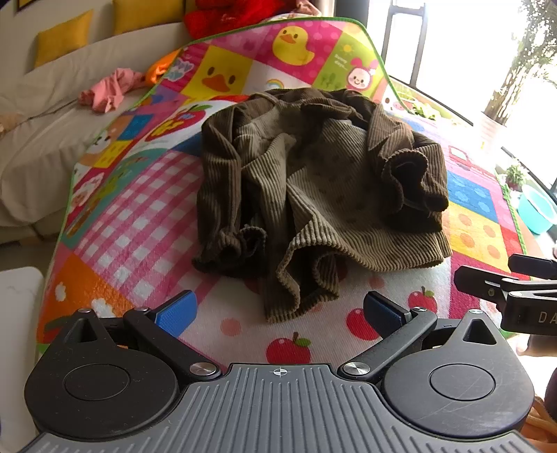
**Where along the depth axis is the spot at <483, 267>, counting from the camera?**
Approx. 21.8 cm.

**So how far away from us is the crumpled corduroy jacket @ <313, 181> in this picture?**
Approx. 26.8 cm.

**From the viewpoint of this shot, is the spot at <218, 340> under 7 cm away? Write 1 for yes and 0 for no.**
0

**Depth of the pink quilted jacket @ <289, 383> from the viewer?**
Not in this picture.

